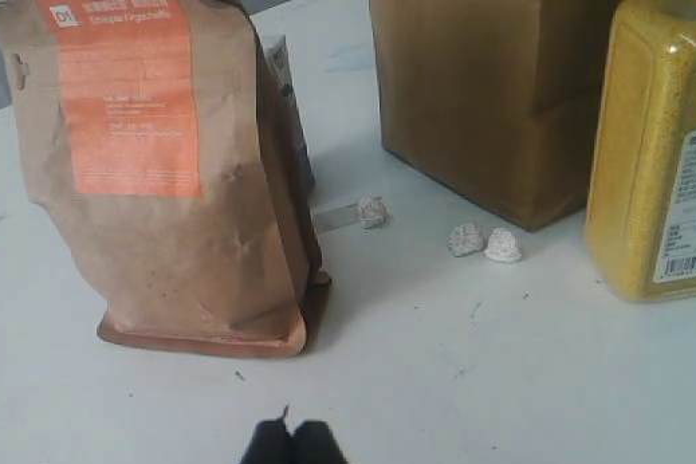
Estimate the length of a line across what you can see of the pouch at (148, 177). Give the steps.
Physical size ≈ 11.4 cm
Opposite edges: (42, 205), (291, 140)
Apparent size = sqrt((291 - 42)^2 + (205 - 140)^2) = 257 px
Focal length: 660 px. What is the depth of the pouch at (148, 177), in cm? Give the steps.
Depth = focal length * physical size / apparent size = 660 * 11.4 / 257 = 29.3 cm
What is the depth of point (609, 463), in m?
0.252
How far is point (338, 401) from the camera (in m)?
0.301
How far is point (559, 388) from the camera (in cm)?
28.3
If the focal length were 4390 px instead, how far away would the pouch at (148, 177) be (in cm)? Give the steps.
Depth = focal length * physical size / apparent size = 4390 * 11.4 / 257 = 194.7 cm
